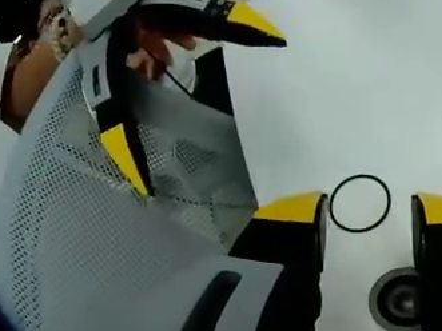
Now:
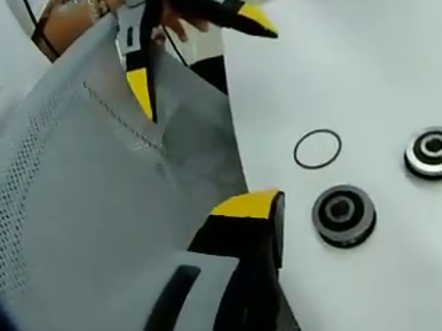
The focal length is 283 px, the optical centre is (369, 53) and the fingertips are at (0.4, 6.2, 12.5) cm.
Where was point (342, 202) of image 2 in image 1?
[406, 293]
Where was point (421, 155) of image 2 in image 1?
out of view
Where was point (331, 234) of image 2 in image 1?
[393, 326]
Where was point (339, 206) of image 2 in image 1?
[403, 299]
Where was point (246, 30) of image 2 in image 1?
[244, 40]
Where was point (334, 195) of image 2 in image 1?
[395, 282]
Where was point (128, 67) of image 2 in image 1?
[101, 126]
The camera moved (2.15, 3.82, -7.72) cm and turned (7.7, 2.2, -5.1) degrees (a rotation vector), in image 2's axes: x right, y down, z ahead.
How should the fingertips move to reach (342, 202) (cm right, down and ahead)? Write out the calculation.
In image 1: (406, 293)
Lens distortion: too large to triangulate
Depth by eye ≈ 16.7 cm
Right of the camera ≈ -1.8 cm
Down from the camera ≈ 9.8 cm
From the fingertips = (right, down, depth) - fingertips = (-1.8, 9.8, 16.7) - (0.4, 6.2, 12.5) = (-2.2, 3.6, 4.2) cm
Is that point where the fingertips would close? no
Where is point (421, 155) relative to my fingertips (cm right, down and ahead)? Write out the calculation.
In image 1: out of view, so can't triangulate
Depth by eye ≈ 18.6 cm
Right of the camera ≈ 3.6 cm
Down from the camera ≈ 7.1 cm
From the fingertips = (right, down, depth) - fingertips = (3.6, 7.1, 18.6) - (0.4, 6.2, 12.5) = (3.2, 0.9, 6.1) cm
Is that point where the fingertips would close? no
